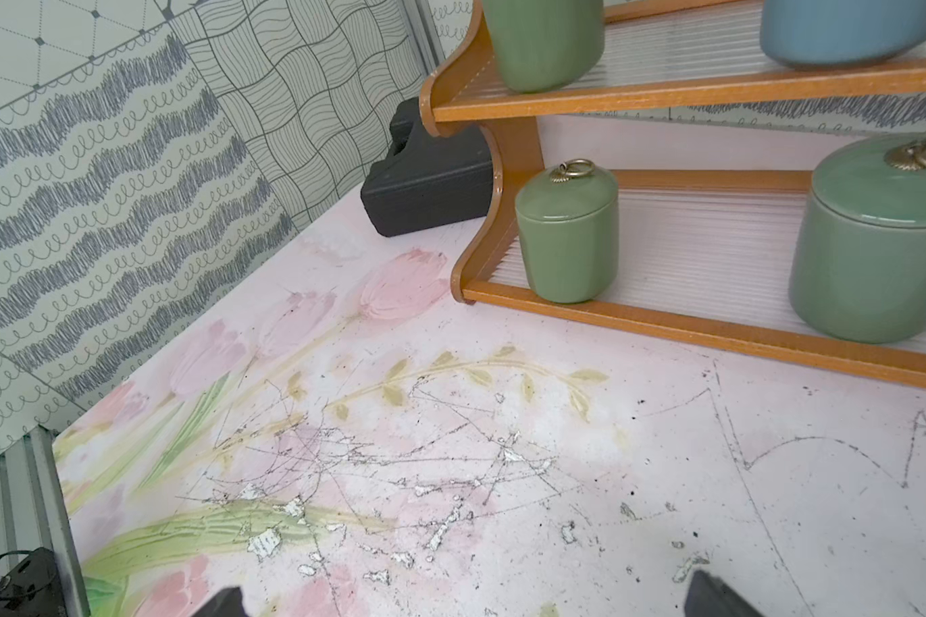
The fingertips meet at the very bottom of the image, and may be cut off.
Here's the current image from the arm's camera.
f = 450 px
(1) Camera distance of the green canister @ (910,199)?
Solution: about 22.3 centimeters
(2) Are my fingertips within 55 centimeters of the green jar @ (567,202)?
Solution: yep
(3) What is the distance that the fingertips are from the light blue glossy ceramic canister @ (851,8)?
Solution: about 27.2 centimeters
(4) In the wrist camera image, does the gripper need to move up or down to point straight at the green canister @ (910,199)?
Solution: up
